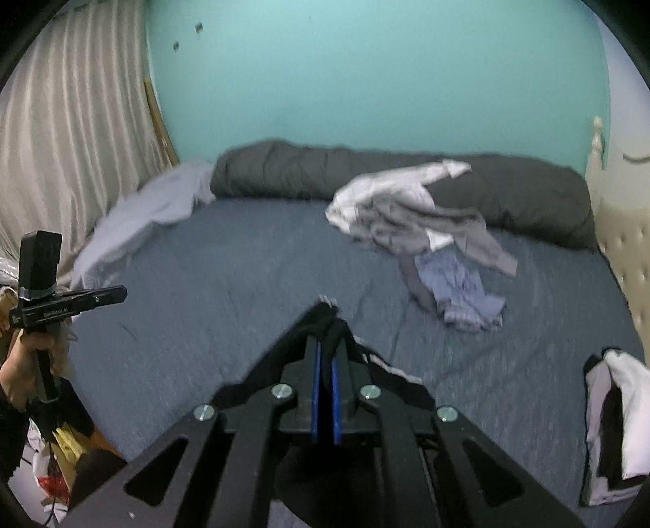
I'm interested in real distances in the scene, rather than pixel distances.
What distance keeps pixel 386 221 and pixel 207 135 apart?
145.9 cm

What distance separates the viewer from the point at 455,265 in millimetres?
631

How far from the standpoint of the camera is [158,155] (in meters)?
1.547

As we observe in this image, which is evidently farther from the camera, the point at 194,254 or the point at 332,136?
the point at 332,136

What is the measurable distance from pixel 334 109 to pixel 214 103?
0.843m

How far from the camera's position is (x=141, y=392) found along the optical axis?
44.4 centimetres

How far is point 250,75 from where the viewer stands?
1029 millimetres

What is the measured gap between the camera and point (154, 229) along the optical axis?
983 millimetres

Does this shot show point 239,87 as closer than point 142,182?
Yes

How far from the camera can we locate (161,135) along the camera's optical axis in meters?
1.471

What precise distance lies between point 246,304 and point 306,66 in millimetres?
1174

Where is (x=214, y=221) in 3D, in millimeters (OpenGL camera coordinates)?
(-506, 265, -1057)

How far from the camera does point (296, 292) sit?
2.172ft

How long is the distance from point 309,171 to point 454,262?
0.698 meters

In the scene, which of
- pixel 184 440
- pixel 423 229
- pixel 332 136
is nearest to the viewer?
pixel 184 440

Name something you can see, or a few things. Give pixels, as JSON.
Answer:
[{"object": "curtain", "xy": [61, 142]}, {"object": "black garment", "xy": [325, 321]}]

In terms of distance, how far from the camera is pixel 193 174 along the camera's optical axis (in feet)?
4.271

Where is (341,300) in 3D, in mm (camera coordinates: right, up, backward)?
(43, -56, -626)
